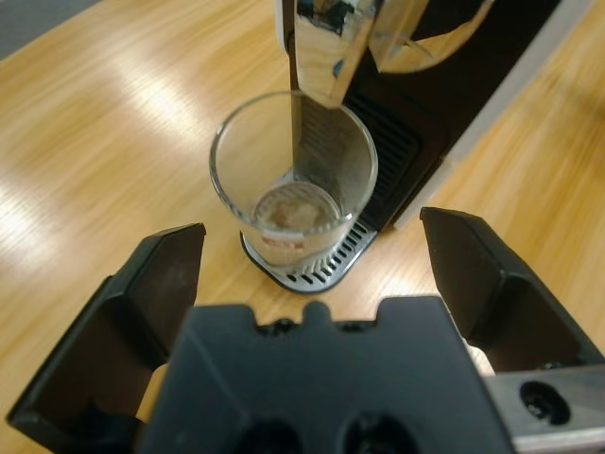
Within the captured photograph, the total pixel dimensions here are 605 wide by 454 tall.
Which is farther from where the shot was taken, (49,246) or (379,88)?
(49,246)

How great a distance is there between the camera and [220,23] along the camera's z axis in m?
0.305

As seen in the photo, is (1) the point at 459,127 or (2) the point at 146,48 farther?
(2) the point at 146,48

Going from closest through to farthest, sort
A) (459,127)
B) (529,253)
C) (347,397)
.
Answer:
(347,397) < (459,127) < (529,253)

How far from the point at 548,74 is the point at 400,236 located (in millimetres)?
284

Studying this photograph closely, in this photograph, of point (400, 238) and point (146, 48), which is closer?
point (400, 238)

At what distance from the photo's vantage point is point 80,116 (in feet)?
0.826

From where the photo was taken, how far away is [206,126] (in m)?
0.256

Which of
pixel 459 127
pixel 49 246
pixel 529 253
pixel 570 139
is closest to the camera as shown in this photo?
pixel 459 127

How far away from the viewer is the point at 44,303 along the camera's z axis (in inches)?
7.67

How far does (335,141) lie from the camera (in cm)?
15.0

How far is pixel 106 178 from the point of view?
0.232 m

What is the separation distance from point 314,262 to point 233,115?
3.41 inches

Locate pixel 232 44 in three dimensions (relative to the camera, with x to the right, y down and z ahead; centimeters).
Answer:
(-8.1, -21.0, 29.4)

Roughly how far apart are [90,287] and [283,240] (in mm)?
172

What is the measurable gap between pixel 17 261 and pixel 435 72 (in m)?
0.290

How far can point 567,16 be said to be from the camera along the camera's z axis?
0.208 ft

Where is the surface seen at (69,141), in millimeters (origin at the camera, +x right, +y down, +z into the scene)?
(-209, -91, 242)

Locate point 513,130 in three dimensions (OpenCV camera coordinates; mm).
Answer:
(203, -114, 276)

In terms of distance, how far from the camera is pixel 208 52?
289mm

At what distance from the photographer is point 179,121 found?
256 millimetres

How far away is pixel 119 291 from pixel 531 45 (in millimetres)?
125

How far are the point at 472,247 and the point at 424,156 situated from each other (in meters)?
0.055
